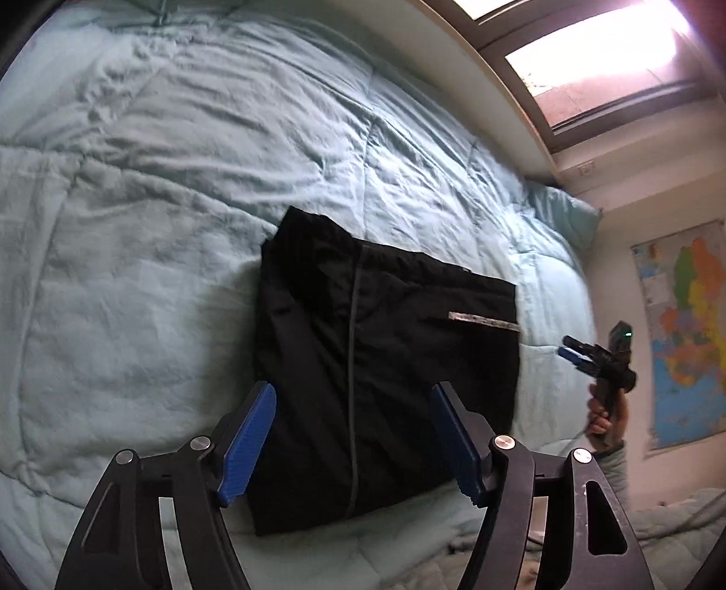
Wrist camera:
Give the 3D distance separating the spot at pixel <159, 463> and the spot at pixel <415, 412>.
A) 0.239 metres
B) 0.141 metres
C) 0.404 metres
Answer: A) 0.239 metres
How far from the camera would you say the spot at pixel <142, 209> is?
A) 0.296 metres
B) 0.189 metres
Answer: B) 0.189 metres
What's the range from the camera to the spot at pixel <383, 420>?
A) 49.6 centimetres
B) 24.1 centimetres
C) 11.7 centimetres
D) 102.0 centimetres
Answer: B) 24.1 centimetres
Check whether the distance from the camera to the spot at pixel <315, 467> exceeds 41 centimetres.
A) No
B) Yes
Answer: A) No
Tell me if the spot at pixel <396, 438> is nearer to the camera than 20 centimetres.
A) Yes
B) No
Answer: B) No
